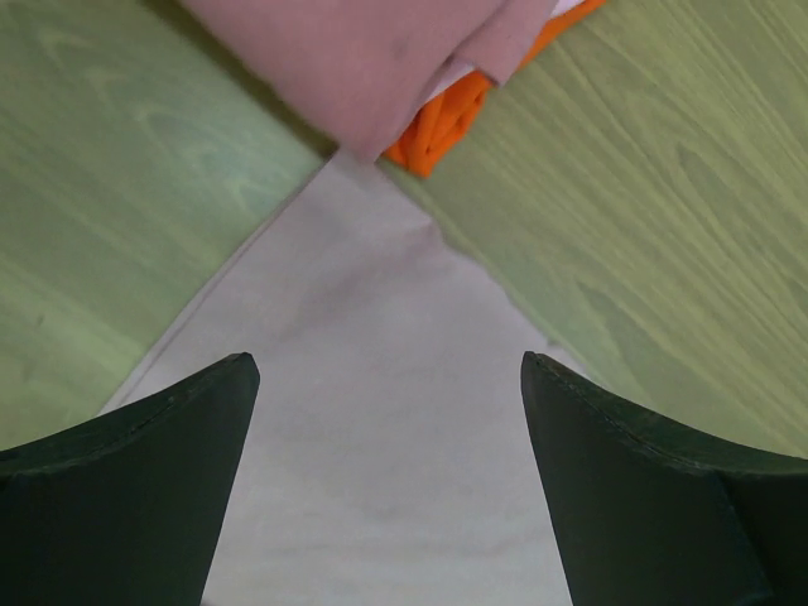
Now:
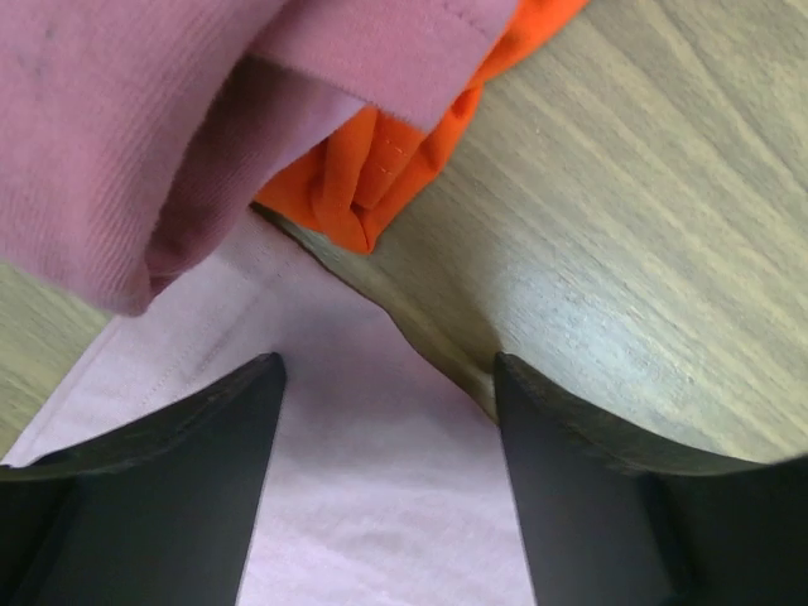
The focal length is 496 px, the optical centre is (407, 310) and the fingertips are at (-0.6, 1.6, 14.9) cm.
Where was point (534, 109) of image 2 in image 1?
[512, 105]
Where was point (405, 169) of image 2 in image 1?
[448, 132]
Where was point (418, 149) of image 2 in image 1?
[455, 122]
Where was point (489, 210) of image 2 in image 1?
[487, 157]
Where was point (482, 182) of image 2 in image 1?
[484, 142]
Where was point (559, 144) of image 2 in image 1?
[525, 124]
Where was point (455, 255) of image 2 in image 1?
[469, 184]
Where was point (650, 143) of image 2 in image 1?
[570, 126]
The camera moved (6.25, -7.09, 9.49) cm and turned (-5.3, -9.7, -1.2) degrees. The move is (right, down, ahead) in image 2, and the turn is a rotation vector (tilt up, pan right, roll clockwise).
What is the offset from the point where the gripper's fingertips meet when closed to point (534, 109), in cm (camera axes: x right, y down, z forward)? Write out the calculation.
Same point in image 1: (512, 105)
Lens distortion: small
With the camera's turn undone = (512, 105) rotated by (5.3, 9.7, 1.2) degrees = (616, 39)
Shift in x = 616 - 534 = 82 px
Pixels from centre = 616 - 407 = 209 px
Depth = (focal length * move right - pixels from centre * move ahead) / shift = (496 * 6.25 - 209 * 9.49) / 82 = (3100 - 1983.41) / 82 = 1116.59 / 82 = 13.6 cm
Right of the camera = (x - centre x) * depth / focal length = (534 - 407) * 13.6 / 496 = 3.5 cm
Down from the camera = (y - centre y) * depth / focal length = (109 - 310) * 13.6 / 496 = -5.5 cm
From the fingertips = (right, down, depth) - fingertips = (3.5, -5.5, 13.6) - (-0.6, 1.6, 14.9) = (4.1, -7.1, -1.3) cm
Between the fingers? no
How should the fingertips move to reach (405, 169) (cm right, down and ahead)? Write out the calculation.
Same point in image 1: (448, 132)
Lens distortion: small
With the camera's turn undone = (448, 132) rotated by (5.3, 9.7, 1.2) degrees = (543, 74)
Shift in x = 543 - 405 = 138 px
Pixels from centre = 543 - 407 = 136 px
Depth = (focal length * move right - pixels from centre * move ahead) / shift = (496 * 6.25 - 136 * 9.49) / 138 = (3100 - 1290.64) / 138 = 1809.36 / 138 = 13.1 cm
Right of the camera = (x - centre x) * depth / focal length = (405 - 407) * 13.1 / 496 = -0.1 cm
Down from the camera = (y - centre y) * depth / focal length = (169 - 310) * 13.1 / 496 = -3.7 cm
From the fingertips = (right, down, depth) - fingertips = (-0.1, -3.7, 13.1) - (-0.6, 1.6, 14.9) = (0.5, -5.3, -1.8) cm
Between the fingers? no
